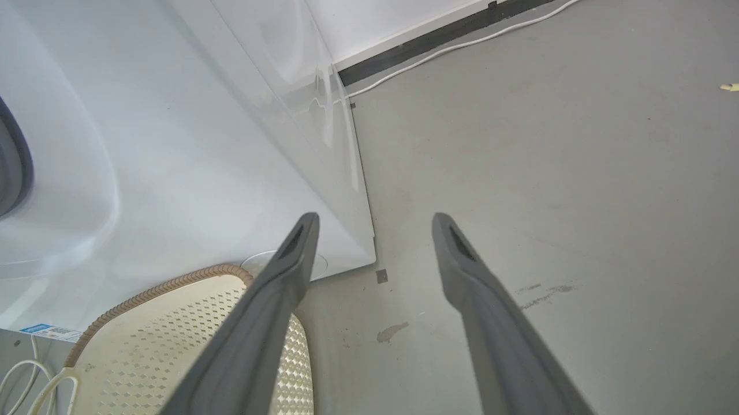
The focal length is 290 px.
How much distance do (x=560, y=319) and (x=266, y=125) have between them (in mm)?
371

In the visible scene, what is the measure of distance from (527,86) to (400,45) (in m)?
0.314

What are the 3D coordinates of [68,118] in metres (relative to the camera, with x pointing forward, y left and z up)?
(0.190, 0.210, 0.061)

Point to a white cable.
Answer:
[461,45]

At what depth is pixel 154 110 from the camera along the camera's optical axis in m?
0.180

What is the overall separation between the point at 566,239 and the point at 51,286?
66.0 cm

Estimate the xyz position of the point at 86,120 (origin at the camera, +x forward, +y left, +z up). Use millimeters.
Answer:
(177, 182, 55)

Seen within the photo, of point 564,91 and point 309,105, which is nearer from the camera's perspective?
point 309,105

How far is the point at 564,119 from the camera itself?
462 millimetres

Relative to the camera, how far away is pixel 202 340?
0.441 m

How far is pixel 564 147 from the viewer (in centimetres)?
43.5

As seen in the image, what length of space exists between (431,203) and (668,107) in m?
0.387

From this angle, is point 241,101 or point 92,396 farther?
point 92,396

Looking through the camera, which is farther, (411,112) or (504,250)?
(411,112)

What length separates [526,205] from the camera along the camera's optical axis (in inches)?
16.09

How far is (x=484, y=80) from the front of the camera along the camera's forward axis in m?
0.572

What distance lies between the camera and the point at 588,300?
0.320 meters

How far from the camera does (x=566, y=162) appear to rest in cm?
42.2
